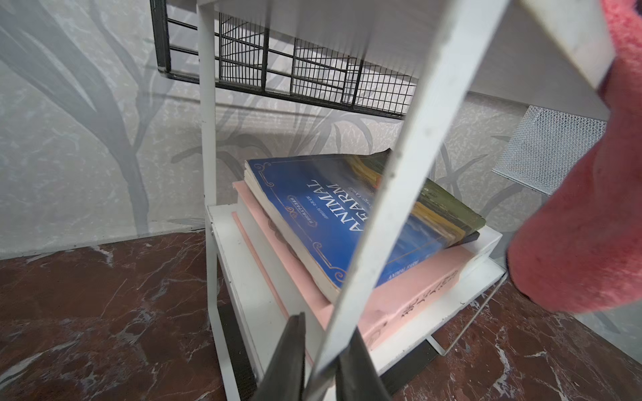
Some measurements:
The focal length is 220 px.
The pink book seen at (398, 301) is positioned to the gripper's right.
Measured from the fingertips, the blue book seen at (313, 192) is eleven centimetres away.
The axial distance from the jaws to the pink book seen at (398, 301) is four centimetres.
